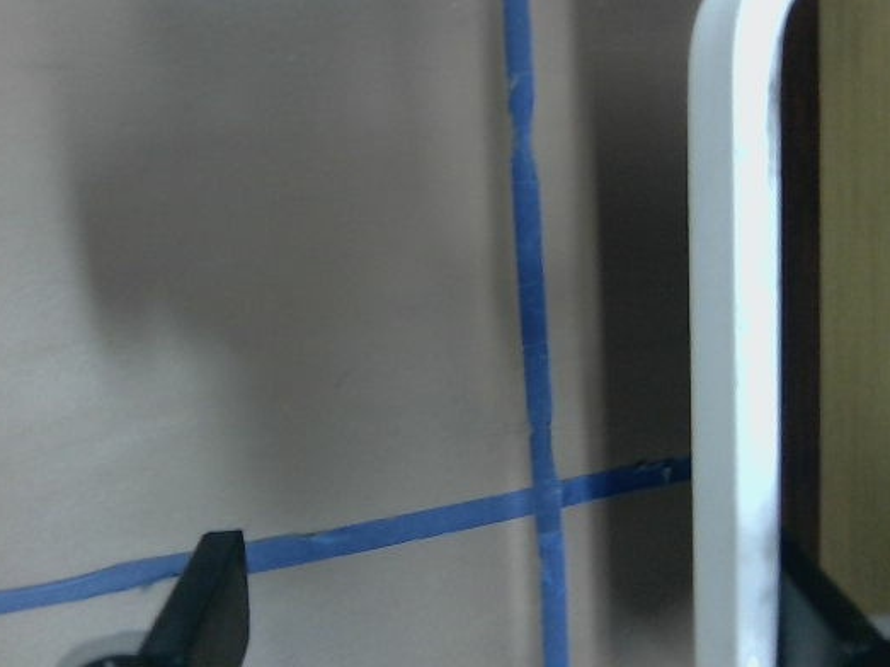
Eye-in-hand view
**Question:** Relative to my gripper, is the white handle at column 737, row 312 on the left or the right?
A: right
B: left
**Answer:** A

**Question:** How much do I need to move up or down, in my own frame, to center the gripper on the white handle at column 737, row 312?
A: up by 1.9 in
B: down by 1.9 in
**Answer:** A

